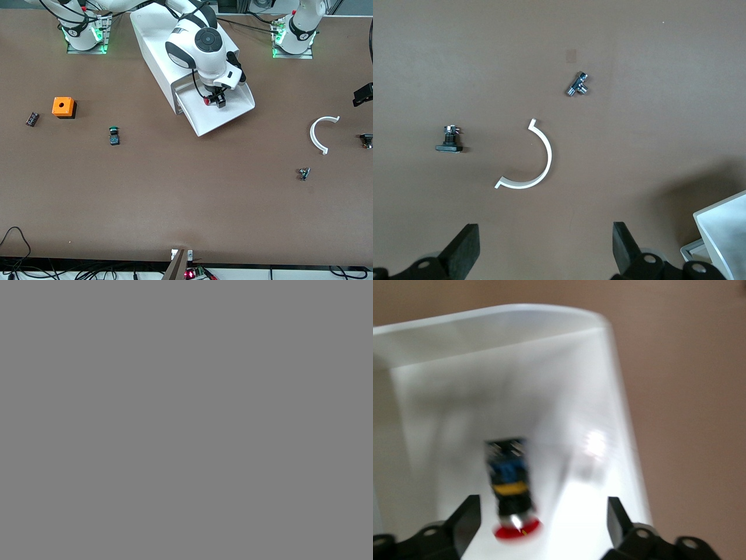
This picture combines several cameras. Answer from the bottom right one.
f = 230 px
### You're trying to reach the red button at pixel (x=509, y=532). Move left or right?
The red button at pixel (x=509, y=532)? left.

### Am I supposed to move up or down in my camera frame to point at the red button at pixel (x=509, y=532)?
It has to go down to point at the red button at pixel (x=509, y=532).

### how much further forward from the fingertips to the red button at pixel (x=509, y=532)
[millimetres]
26 mm.

